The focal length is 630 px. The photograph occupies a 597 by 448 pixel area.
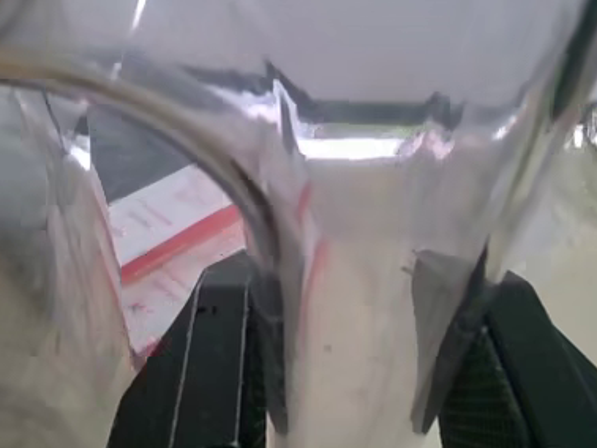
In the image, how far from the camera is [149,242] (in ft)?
1.345

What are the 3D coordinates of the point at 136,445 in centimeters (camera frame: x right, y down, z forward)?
(-1.5, 2.1, 5.8)

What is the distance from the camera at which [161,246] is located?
1.339 feet

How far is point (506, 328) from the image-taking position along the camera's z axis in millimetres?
70

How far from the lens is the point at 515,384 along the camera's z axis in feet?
0.225

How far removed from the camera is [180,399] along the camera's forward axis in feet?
0.204

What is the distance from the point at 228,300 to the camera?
71 mm

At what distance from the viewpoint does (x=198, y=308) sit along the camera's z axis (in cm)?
7.4

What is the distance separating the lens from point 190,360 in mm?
67

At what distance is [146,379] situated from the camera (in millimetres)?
65
